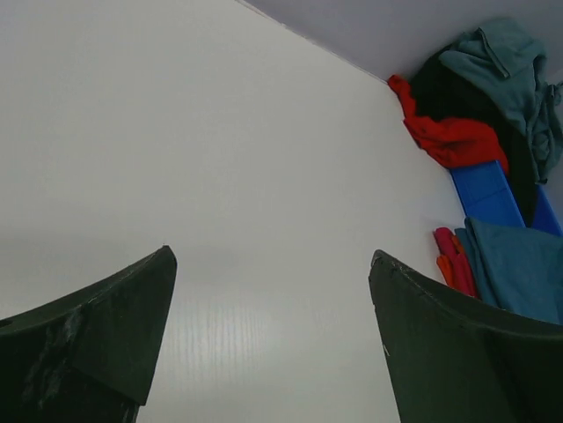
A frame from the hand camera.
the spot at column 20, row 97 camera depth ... 0.265 m
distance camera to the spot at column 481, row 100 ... 0.600 m
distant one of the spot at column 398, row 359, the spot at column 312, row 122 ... the spot at column 312, row 122
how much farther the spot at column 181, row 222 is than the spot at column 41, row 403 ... 0.230 m
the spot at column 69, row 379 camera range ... 0.079 m
